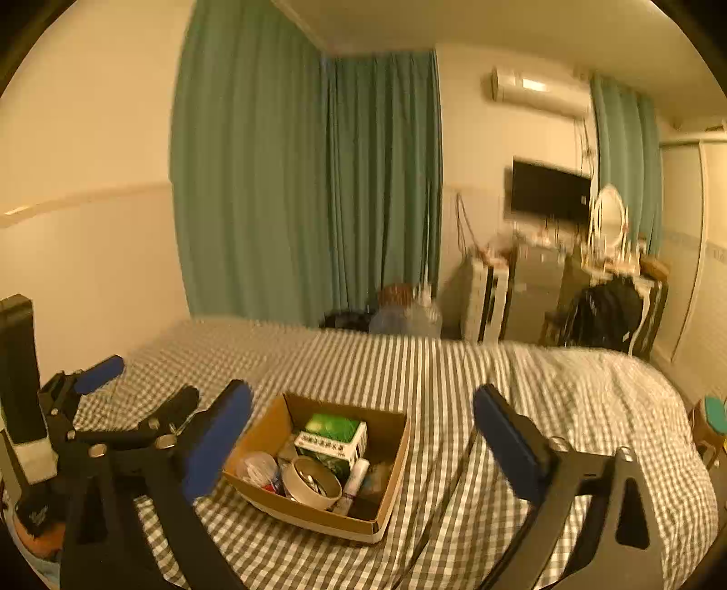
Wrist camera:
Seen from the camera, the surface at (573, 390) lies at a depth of 413 millimetres.
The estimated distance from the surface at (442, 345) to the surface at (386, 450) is 358 millimetres.
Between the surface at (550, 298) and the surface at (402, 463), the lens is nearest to the surface at (402, 463).
